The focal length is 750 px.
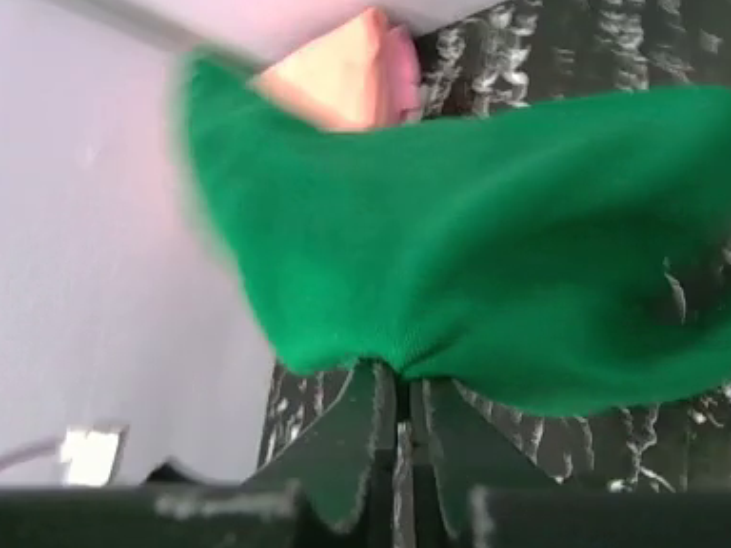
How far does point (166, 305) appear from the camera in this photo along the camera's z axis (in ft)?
3.21

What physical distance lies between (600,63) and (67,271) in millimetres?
645

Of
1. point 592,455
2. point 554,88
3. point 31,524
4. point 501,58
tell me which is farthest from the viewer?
point 501,58

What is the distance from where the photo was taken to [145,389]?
0.96 metres

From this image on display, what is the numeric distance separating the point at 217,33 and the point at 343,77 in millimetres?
239

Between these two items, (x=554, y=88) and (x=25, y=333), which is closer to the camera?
(x=554, y=88)

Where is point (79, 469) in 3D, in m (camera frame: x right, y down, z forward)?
(-0.213, 0.145, 0.571)

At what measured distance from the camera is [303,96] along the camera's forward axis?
0.89 m

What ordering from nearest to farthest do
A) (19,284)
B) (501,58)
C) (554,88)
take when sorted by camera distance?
1. (554,88)
2. (501,58)
3. (19,284)

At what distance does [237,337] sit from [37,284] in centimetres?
26.5

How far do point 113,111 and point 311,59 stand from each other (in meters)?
0.26

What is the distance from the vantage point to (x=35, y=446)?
34.46 inches

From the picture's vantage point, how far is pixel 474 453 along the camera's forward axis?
8.8cm

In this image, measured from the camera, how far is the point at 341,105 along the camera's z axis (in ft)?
2.75

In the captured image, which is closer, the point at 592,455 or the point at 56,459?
the point at 592,455

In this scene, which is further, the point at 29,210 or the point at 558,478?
the point at 29,210

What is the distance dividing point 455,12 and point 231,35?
312 mm

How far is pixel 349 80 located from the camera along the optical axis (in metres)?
0.84

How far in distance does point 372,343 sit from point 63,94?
34.61 inches

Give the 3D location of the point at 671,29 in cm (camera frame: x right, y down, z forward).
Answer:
(27.1, -21.7, 63.9)

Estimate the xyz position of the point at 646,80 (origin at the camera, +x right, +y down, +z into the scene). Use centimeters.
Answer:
(25.2, -17.3, 64.9)

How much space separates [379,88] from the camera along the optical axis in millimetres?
834

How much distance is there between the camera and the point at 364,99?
82.1cm
